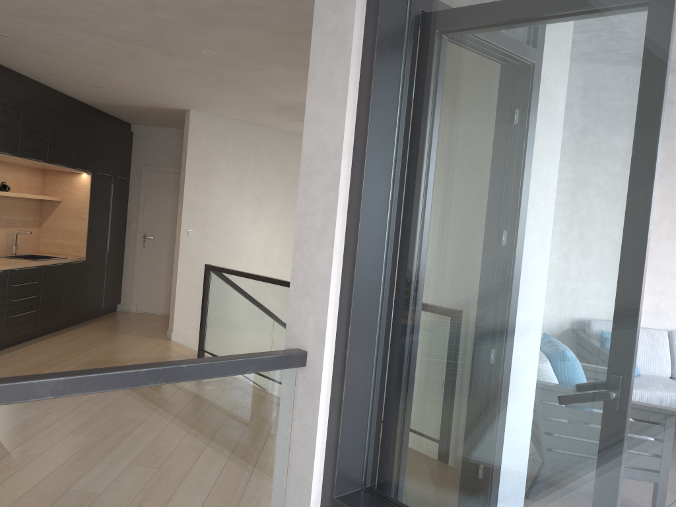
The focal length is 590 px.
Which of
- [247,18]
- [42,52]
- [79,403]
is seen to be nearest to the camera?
[79,403]

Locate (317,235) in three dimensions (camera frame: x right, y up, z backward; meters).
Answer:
(-0.07, 0.06, -1.88)

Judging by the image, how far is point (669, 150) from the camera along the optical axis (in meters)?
1.29

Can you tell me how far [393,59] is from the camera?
184 cm

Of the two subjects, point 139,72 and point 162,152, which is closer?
point 139,72

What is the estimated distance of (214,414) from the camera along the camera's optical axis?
1700 millimetres

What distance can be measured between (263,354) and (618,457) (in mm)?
992

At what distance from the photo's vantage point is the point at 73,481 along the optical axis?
4.73 feet

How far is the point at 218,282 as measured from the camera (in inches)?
232

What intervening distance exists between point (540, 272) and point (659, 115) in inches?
17.9

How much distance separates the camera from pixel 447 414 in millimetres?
1694

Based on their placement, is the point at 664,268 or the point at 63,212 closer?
the point at 664,268

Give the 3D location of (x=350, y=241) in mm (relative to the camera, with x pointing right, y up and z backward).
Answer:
(40, 38, -1829)

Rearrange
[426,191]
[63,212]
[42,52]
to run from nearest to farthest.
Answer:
[426,191] < [42,52] < [63,212]

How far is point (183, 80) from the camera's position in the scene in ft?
17.4

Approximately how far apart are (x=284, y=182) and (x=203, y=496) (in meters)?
6.31

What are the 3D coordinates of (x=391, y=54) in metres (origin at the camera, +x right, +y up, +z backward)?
(0.17, 0.62, -1.83)

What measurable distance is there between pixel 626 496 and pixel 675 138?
81cm

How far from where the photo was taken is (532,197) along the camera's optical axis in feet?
5.00

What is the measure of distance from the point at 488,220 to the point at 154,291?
7.56m

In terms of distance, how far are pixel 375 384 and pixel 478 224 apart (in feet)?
2.06

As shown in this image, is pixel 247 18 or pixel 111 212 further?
pixel 111 212

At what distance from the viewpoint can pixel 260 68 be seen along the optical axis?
463 cm
